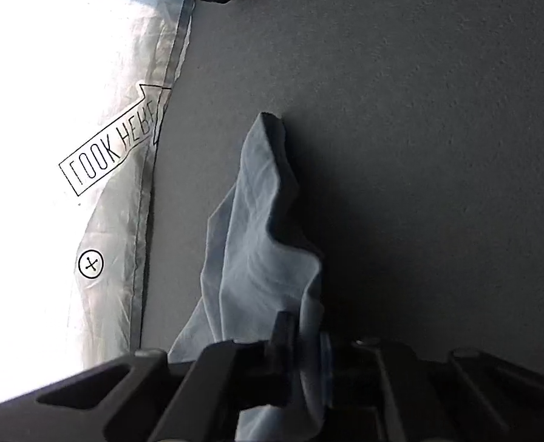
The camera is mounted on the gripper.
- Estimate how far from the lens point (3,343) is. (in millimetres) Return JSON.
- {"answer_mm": 374}
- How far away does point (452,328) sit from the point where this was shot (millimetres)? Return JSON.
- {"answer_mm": 133}
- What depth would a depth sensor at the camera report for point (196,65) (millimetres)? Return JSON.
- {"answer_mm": 347}
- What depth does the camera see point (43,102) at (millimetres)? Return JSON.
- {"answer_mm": 372}
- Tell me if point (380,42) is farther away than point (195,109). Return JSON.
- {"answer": false}
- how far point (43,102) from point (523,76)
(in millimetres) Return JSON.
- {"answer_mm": 392}
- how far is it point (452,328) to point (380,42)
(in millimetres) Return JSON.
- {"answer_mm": 115}
